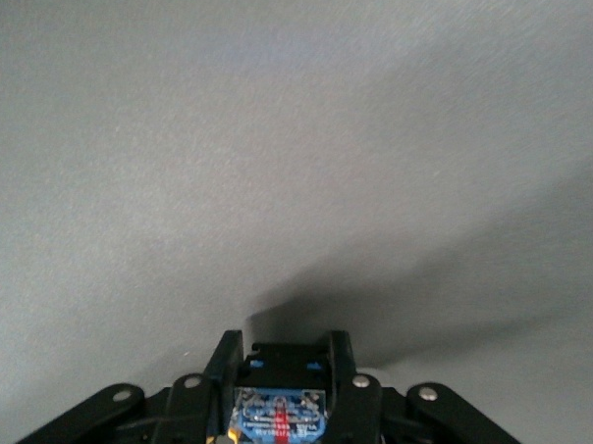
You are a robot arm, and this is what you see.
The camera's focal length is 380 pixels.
Input: Looking at this photo, what's the depth of pixel [499, 330]?
Output: 15.1 centimeters.
Input: Find the real distance, not the image one, between pixel [176, 99] and pixel [499, 330].
Output: About 15.9 centimeters, straight-line.
Input: What depth does the camera see pixel [475, 278] at?
Output: That's 14.8 centimeters.
Input: the depth at pixel [345, 99]?
Output: Roughly 14.1 centimeters from the viewpoint.
Input: Along the viewing direction, how far away is pixel [174, 116]?
Output: Close to 15.1 centimeters.
